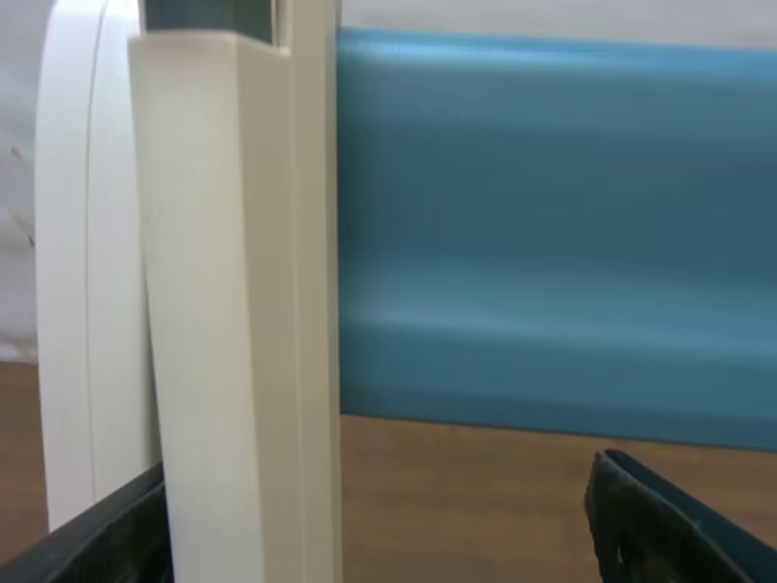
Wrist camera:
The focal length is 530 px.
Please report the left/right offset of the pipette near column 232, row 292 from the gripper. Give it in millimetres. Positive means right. -19
